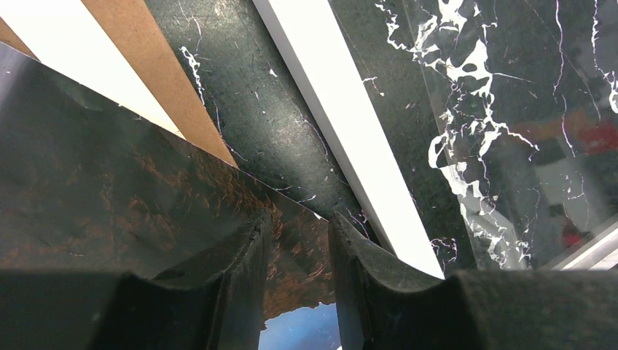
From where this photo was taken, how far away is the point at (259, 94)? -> 14.7 centimeters.
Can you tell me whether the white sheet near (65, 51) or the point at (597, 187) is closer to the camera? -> The white sheet near (65, 51).
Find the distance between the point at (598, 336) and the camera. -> 2.9 centimeters.
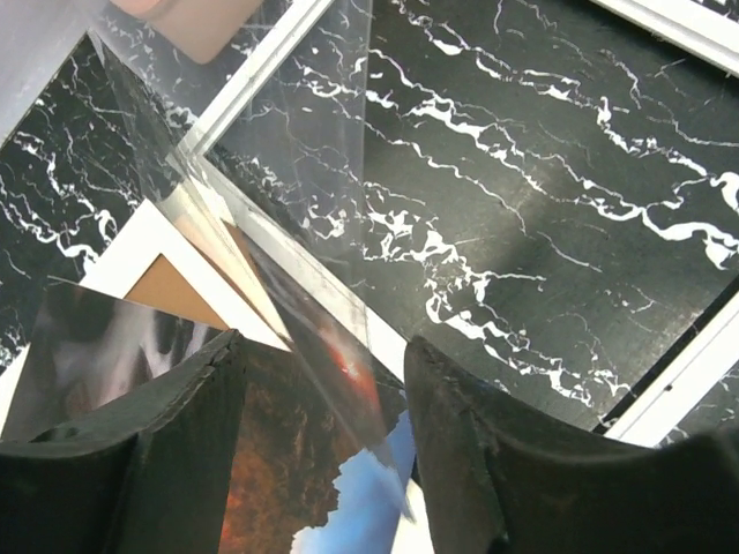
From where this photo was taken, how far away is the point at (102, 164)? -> 49.7 centimeters.
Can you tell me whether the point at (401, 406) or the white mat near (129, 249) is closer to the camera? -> The point at (401, 406).
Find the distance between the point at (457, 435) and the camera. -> 9.3 centimeters.
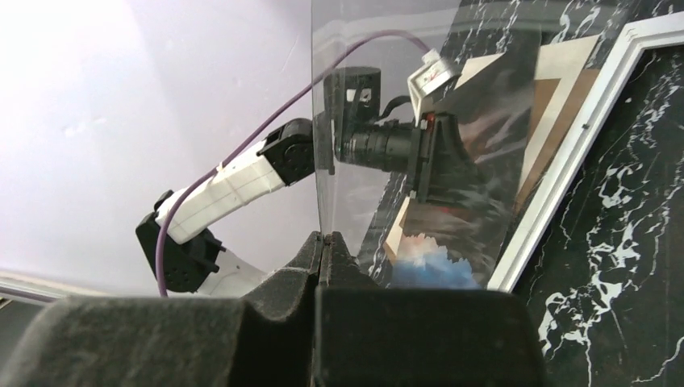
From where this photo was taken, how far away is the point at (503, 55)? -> 56.5 centimeters.
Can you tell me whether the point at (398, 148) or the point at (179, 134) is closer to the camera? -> The point at (398, 148).
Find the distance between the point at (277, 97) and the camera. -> 81.3 centimeters.
